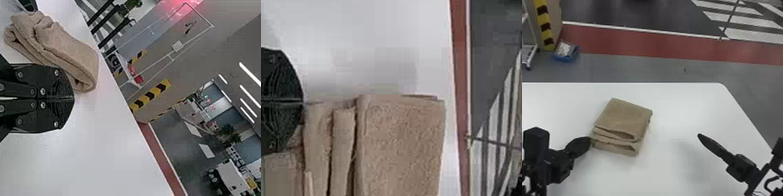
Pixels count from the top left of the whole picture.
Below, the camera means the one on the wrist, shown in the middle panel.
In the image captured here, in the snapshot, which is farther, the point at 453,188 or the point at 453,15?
the point at 453,15

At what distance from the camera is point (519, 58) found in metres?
6.042

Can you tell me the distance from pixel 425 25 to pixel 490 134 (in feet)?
15.982

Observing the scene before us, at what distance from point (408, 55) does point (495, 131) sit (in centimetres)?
518.4

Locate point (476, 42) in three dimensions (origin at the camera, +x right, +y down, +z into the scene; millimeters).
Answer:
(998, -648, 3481)

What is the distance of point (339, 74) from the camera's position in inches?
10.76

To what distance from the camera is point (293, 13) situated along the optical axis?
8.64 inches

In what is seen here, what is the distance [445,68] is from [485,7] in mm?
3430

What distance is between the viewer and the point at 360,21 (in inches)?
11.07

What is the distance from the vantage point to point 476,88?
3794 mm

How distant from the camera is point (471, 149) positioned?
398.9cm

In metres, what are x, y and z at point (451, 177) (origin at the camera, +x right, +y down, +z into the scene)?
(0.119, 0.156, 0.586)

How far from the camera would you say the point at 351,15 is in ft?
0.886

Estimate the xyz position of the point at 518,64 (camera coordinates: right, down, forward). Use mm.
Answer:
(2591, -679, 6033)

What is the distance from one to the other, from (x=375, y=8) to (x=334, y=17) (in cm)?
5.8

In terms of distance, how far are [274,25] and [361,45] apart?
0.320ft

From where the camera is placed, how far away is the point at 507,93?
5532mm

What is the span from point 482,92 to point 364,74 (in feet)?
13.107

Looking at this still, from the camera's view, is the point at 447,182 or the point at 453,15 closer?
the point at 447,182

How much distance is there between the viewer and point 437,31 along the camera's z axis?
42.0 centimetres
